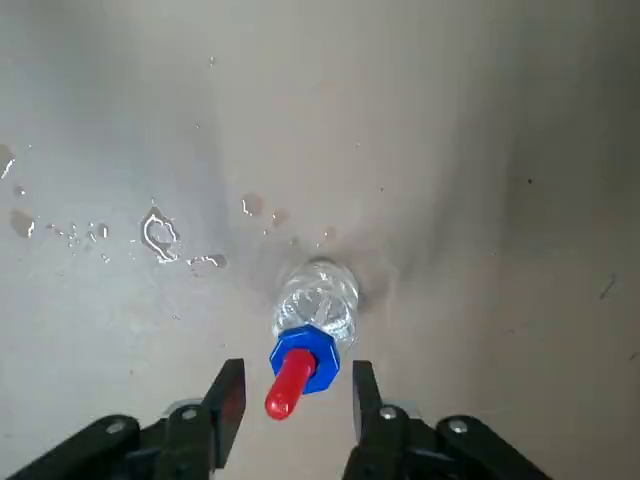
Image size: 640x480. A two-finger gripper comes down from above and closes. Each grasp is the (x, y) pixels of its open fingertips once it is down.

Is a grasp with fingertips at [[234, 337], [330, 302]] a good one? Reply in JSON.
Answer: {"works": false, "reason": "misses"}

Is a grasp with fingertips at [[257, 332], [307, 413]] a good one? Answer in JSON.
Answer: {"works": true}

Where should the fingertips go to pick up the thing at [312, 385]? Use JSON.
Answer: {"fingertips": [[263, 319], [317, 418]]}

